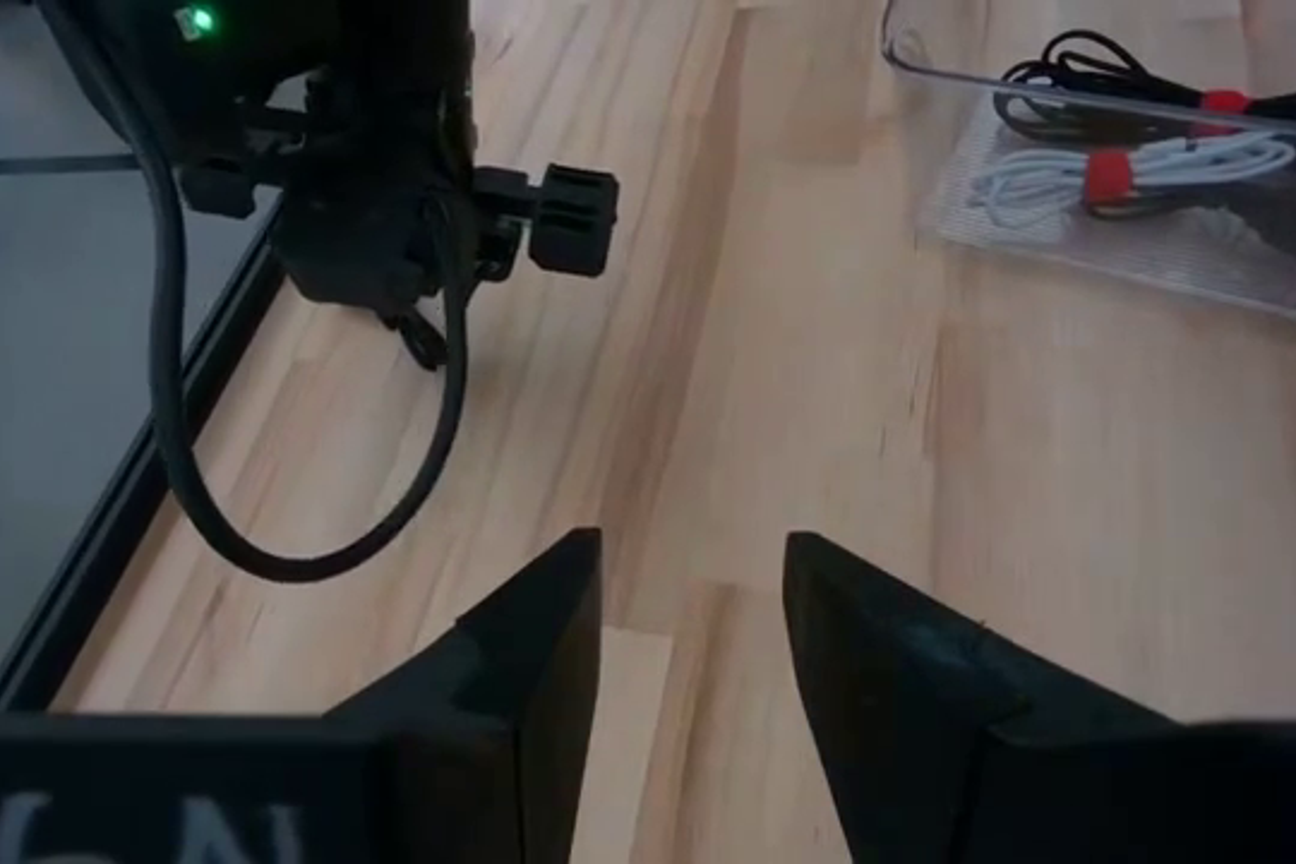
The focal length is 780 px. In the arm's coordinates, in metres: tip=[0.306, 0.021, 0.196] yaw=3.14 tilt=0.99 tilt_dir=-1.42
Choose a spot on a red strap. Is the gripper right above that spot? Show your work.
Red strap: pixel (1112, 176)
Spot straight below the gripper: (801, 826)
Gap right in the image: about 0.169 m
Gap up in the image: about 0.243 m
Image right, in the arm's axes = (cos(yaw), sin(yaw)) = (cos(3.14), sin(3.14)) = (-1.000, 0.002)
Image up, in the arm's axes = (-sin(yaw), cos(yaw)) = (-0.002, -1.000)
Move = gap right * image right + gap up * image up = 0.169 * (-1.000, 0.002) + 0.243 * (-0.002, -1.000) = (-0.169, -0.243) m
Target = tip + move = (0.306, 0.021) + (-0.169, -0.243) = (0.137, -0.222) m
Length of the move = sqrt((-0.169)^2 + (-0.243)^2) = 0.296 m
Lined up (within 0.02 m)? 0.296 >= 0.02, so no
